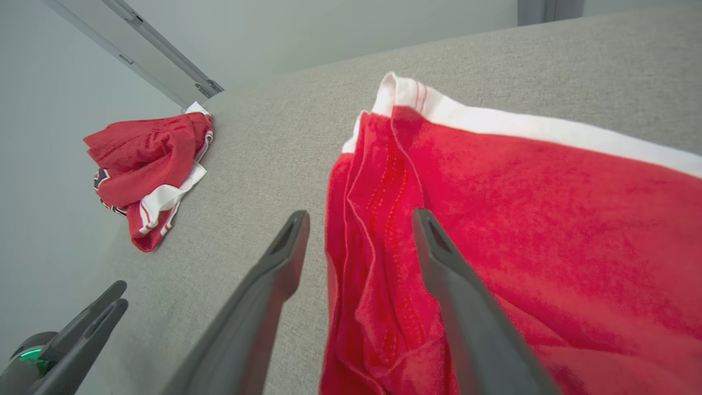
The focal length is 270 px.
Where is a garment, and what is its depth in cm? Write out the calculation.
Pixel: (147, 152)
Edge pixels: (144, 120), (171, 225)
Size in pixels = sqrt((171 - 144)^2 + (225 - 120)^2) = 108 px
Actual size: about 14.4 cm
Depth = focal length * actual size / size in pixels = 270 * 14.4 / 108 = 36.0 cm
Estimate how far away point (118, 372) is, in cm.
27.9
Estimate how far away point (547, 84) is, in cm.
19.4
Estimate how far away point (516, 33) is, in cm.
23.5
